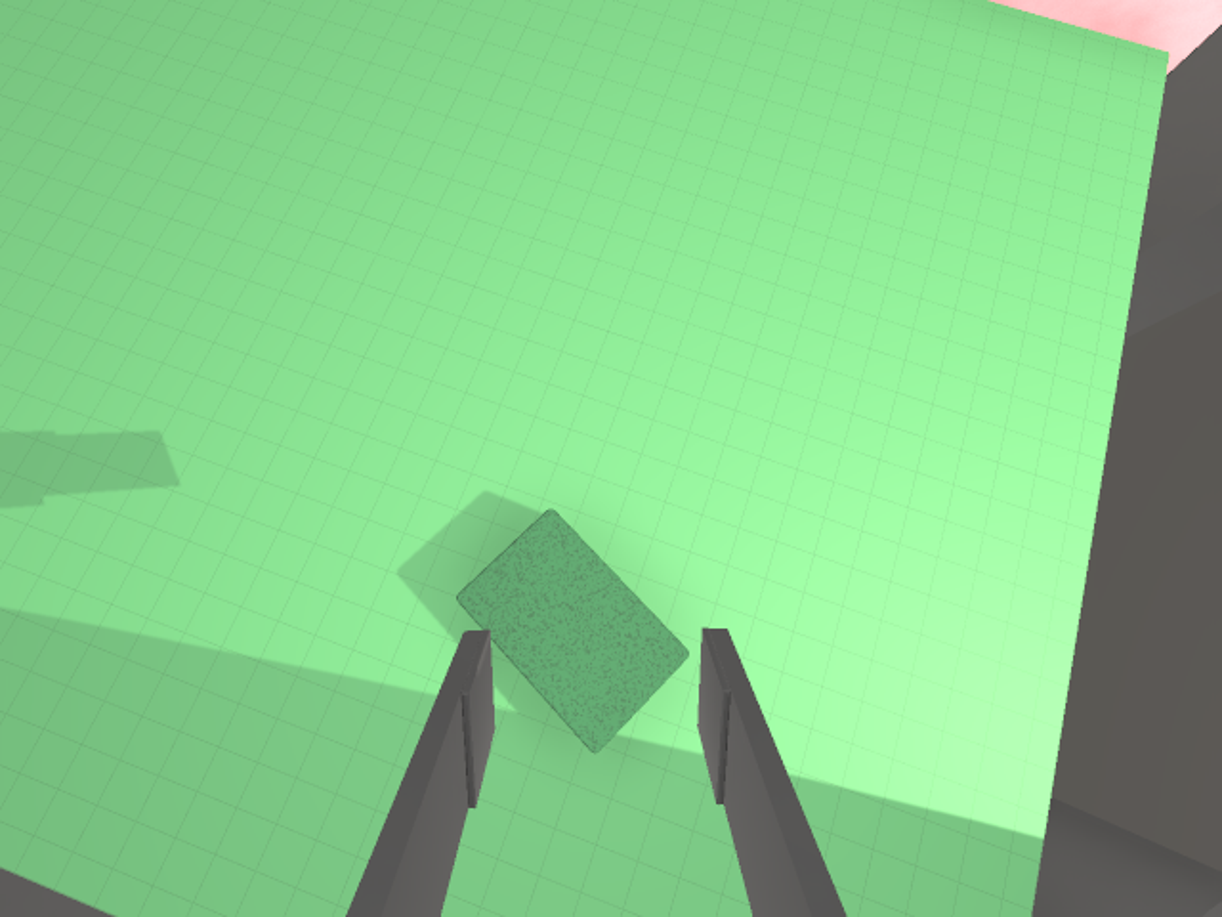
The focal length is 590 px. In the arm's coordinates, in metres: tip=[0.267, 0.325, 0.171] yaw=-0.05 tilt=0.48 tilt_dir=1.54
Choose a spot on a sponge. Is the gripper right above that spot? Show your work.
Sponge: at (573, 629)
Going straight down, the gripper lands at: (599, 630)
Gap right in the picture ≈ -0.012 m
Gap up in the picture ≈ 0.000 m
Picture right, in the arm's axes = (cos(yaw), sin(yaw)) = (cos(-0.05), sin(-0.05)) = (0.999, -0.050)
Picture up, in the arm's axes = (-sin(yaw), cos(yaw)) = (0.050, 0.999)
Move = gap right · picture right + gap up · picture up = -0.012 · (0.999, -0.050) + 0.000 · (0.050, 0.999) = (-0.012, 0.001) m
Goal = tip + move = (0.267, 0.325) + (-0.012, 0.001) = (0.255, 0.326) m
Distance to move = √((-0.012)² + 0.001²) = 0.012 m
Lined up (within 0.02 m)? 0.012 < 0.02, so yes
